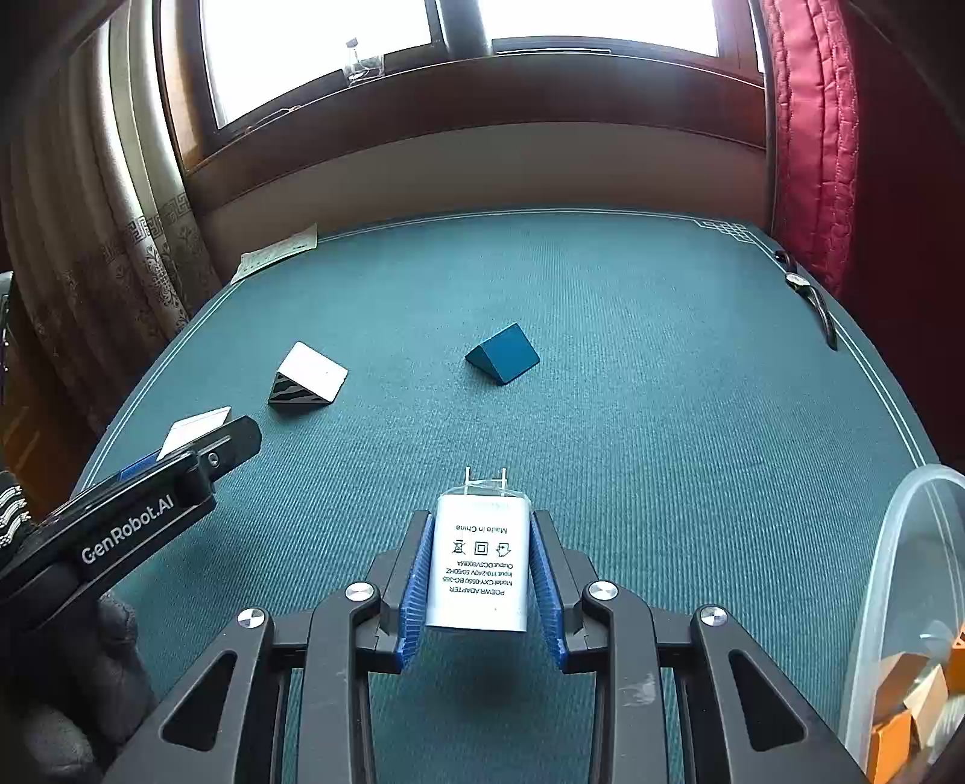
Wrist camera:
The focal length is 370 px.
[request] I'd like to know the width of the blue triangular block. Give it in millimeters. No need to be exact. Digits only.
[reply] 34
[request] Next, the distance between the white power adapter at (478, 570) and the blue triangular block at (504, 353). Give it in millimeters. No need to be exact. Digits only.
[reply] 140
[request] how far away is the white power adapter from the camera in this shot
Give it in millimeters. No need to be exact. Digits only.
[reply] 98
